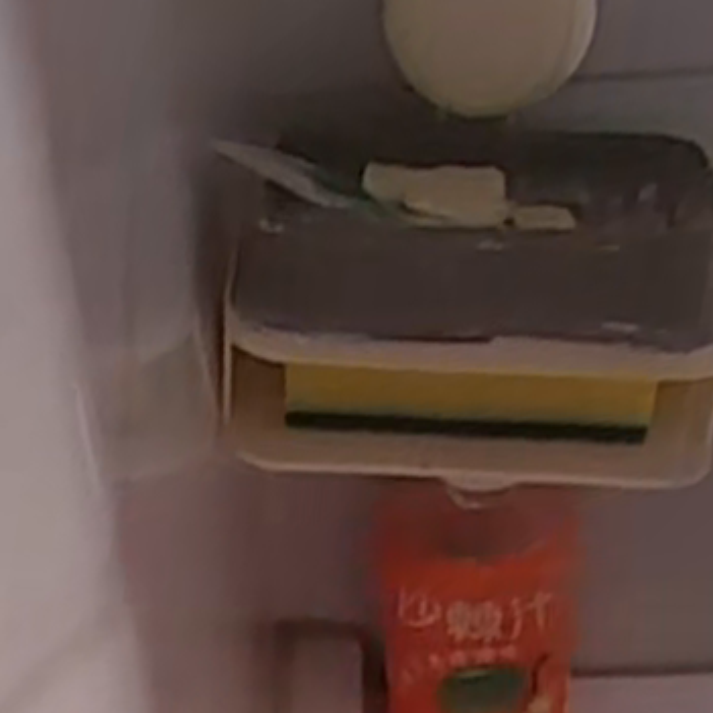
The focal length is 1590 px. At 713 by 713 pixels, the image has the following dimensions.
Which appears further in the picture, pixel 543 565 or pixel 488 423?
pixel 543 565

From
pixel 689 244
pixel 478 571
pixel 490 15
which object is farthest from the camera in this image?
pixel 478 571

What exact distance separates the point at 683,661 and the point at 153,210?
11.44 inches

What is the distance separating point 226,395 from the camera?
0.42 meters

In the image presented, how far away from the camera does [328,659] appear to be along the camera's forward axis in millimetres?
569

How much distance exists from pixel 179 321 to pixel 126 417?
0.03 m

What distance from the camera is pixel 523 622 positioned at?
492mm

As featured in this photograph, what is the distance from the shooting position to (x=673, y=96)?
457 mm

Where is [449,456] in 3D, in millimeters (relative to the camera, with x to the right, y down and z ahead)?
(25, 26, 423)

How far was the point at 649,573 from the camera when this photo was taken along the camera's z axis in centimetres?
56.6

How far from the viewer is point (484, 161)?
449 millimetres

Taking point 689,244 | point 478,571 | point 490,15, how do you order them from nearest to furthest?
1. point 689,244
2. point 490,15
3. point 478,571

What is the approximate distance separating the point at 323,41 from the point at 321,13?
0.02 meters

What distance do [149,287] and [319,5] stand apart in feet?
0.44

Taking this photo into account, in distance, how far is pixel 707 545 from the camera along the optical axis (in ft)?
1.85

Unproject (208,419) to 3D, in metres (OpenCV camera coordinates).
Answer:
(-0.040, 0.017, 0.424)

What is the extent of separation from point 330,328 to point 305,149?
0.209ft

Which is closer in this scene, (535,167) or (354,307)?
(354,307)

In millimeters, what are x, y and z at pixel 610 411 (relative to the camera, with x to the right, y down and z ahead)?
(67, 15, 430)

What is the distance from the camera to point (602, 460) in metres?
0.43

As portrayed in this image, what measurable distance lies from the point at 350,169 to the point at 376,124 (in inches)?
0.56

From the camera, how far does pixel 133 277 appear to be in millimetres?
398

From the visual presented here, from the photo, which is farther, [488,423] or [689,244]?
[488,423]
